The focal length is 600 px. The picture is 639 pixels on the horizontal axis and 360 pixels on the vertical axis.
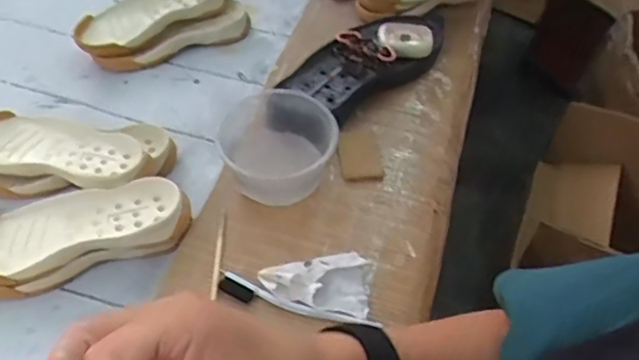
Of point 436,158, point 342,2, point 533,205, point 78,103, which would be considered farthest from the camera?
point 533,205

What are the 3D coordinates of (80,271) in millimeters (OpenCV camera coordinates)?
(-259, 99, 646)

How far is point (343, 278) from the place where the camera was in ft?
2.06

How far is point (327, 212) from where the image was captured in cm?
69.8

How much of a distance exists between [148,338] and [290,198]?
0.43 metres

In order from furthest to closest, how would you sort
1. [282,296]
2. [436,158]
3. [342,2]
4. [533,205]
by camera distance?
[533,205] > [342,2] > [436,158] > [282,296]

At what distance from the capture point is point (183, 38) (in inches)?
37.37

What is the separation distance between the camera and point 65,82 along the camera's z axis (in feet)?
2.79

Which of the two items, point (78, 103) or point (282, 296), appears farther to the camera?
point (78, 103)

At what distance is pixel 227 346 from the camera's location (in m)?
0.24

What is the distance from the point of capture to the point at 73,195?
2.253ft

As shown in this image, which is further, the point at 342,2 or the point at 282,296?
the point at 342,2

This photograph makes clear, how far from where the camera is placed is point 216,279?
628 millimetres

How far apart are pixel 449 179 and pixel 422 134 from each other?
0.07 meters

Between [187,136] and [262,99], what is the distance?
0.14 meters

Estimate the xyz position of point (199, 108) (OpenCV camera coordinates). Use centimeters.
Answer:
(-17.8, -10.6, 88.4)

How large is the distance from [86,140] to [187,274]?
237 mm

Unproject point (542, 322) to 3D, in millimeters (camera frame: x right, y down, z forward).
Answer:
(119, 76, 318)

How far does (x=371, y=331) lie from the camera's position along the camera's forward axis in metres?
0.32

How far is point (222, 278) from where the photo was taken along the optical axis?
2.061 feet

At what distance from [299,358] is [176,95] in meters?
0.67

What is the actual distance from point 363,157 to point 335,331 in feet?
1.46

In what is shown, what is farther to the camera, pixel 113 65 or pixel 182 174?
pixel 113 65
